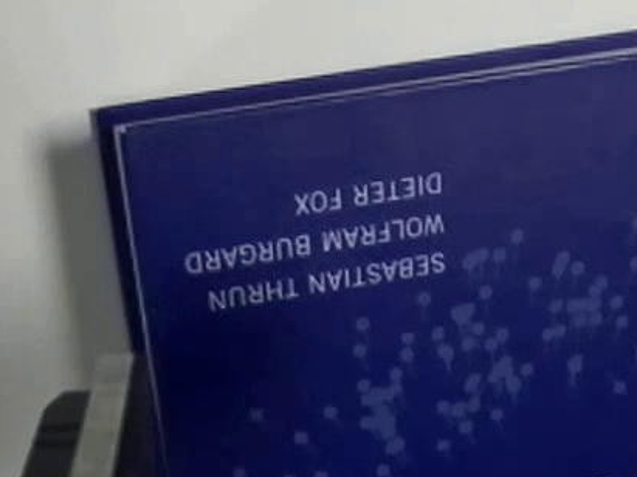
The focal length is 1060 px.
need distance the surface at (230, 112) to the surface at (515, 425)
Approximately 11.1 cm.
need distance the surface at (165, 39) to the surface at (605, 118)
Approximately 10.8 cm.
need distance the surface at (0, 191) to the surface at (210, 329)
Approximately 6.5 cm.
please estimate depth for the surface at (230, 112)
Approximately 23.6 cm.
